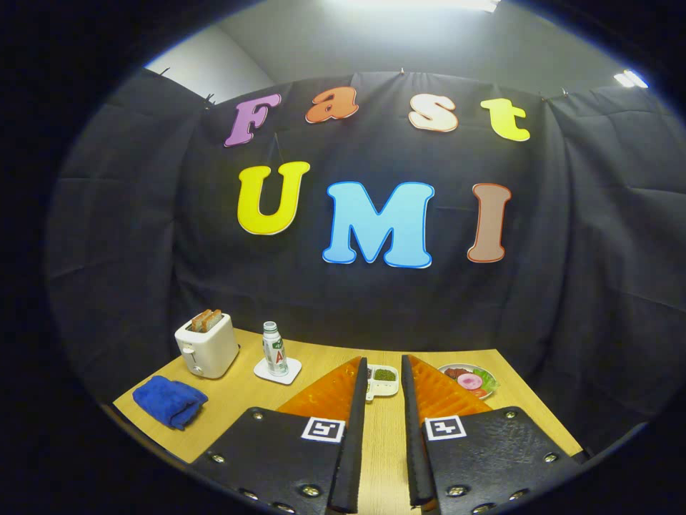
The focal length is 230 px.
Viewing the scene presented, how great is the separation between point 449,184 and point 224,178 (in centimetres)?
83.2

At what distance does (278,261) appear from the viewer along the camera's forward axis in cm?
79.7

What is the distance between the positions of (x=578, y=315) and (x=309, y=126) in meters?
1.161

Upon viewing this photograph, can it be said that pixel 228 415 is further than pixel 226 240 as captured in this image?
No

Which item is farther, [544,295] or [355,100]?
[355,100]

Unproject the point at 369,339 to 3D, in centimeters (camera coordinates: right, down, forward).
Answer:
(8.5, 32.6, 76.7)

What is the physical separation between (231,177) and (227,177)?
20mm

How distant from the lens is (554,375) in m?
0.452

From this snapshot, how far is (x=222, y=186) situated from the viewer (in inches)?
32.17

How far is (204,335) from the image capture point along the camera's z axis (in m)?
0.530

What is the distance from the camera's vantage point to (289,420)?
6.5 centimetres

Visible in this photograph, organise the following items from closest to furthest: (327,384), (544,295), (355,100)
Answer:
(327,384), (544,295), (355,100)

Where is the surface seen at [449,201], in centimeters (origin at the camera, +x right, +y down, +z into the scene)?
(31.2, -19.8, 63.1)

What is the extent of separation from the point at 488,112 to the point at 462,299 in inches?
29.90

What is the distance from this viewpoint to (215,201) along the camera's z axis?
834mm

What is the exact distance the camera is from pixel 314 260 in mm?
764

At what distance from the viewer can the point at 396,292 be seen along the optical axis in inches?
28.21

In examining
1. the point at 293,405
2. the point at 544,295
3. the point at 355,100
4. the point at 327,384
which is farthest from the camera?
the point at 355,100

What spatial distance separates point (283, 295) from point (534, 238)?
0.889 metres

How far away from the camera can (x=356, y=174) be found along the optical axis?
686 millimetres

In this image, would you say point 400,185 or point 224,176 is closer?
point 400,185

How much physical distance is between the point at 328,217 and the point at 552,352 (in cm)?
95.6

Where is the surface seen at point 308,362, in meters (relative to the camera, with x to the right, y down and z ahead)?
(-0.128, 0.387, 0.695)
